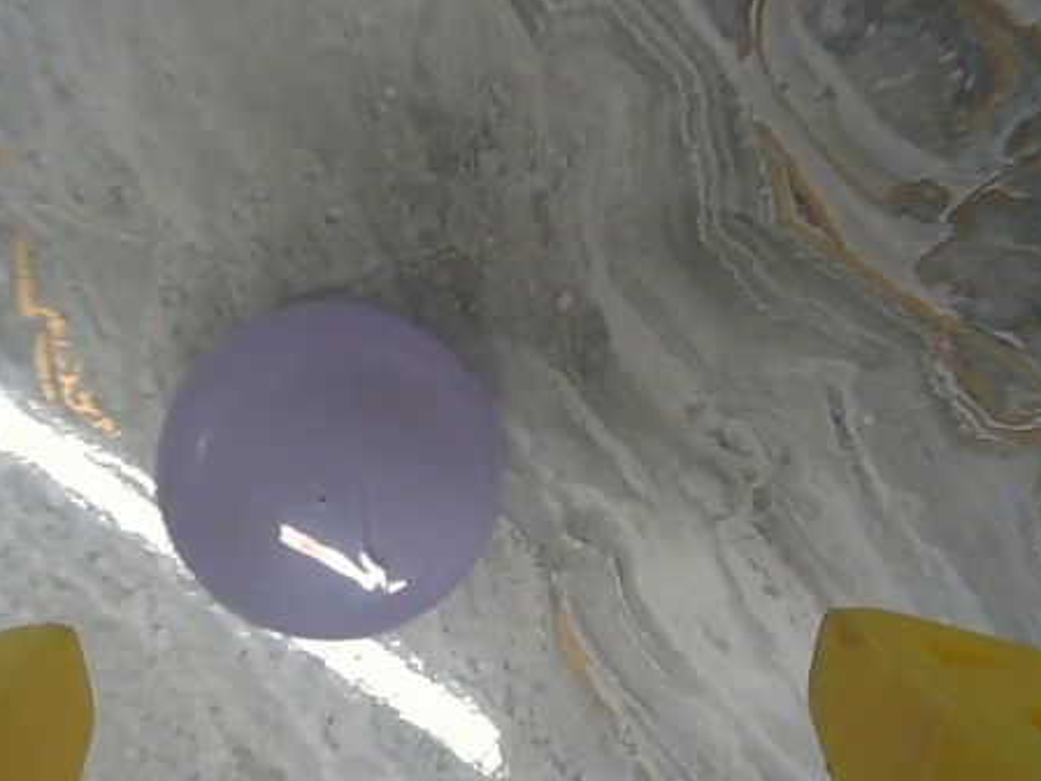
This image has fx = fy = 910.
The round lilac charging case lies at roughly 12.5 centimeters from the camera.
The width across the round lilac charging case works out to 5.0 centimeters.
